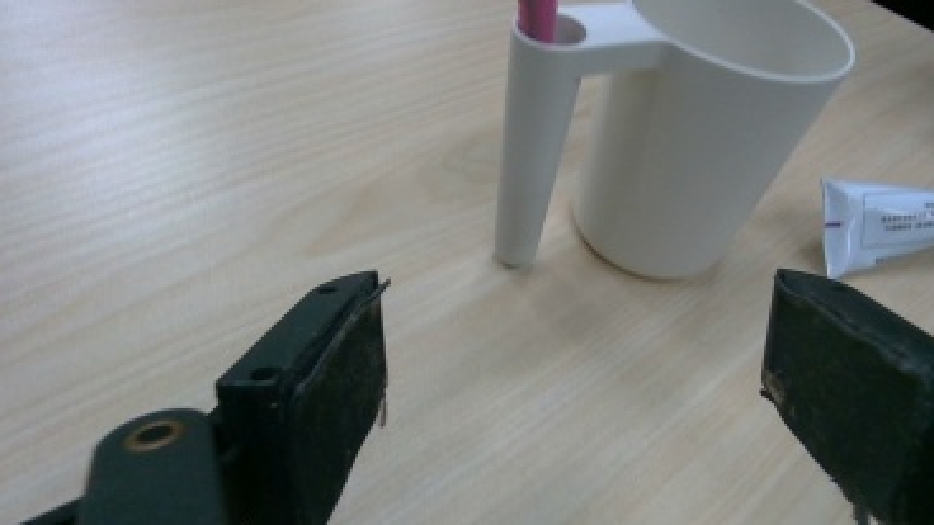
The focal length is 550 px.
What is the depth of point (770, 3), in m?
0.199
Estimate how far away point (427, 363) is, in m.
0.188
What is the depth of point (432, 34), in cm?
33.0
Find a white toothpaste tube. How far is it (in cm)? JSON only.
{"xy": [887, 219], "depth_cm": 24.0}
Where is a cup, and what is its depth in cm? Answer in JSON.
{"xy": [716, 110], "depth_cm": 16.3}
